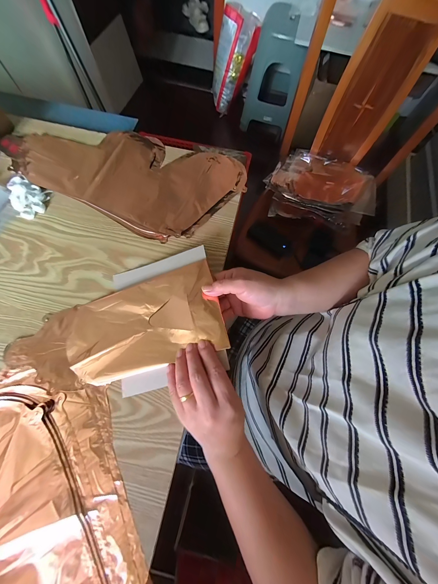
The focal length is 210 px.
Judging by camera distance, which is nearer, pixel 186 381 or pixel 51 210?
pixel 186 381

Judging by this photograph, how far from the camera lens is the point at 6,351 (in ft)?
1.021

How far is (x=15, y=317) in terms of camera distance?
0.334 metres

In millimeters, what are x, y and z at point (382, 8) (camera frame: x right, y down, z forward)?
(422, -730, 540)

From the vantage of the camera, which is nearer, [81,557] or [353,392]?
[353,392]

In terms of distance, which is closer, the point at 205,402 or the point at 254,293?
the point at 205,402

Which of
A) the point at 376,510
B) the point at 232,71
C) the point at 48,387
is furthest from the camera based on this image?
the point at 232,71

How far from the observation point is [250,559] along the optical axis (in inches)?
8.75

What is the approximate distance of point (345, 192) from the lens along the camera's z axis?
2.376 ft

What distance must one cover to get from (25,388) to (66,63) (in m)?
1.222

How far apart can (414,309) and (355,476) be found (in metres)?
0.158

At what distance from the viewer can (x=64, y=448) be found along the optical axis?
27.8 centimetres

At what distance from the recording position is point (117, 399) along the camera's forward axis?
0.298 metres

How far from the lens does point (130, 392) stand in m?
0.289

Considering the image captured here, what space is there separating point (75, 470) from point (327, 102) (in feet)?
5.983

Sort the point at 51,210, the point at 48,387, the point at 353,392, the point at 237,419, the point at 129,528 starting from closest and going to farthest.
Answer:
the point at 353,392 < the point at 237,419 < the point at 129,528 < the point at 48,387 < the point at 51,210

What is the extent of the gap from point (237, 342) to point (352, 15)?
2096 millimetres

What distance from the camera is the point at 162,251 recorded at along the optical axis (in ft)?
1.228

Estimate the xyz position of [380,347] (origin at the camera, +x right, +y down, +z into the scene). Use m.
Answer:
(0.156, 0.054, 0.202)

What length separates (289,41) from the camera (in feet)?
3.974

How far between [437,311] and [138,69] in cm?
269.0

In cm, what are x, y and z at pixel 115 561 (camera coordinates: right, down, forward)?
(-12.1, 31.7, 24.5)

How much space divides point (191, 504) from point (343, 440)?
689mm
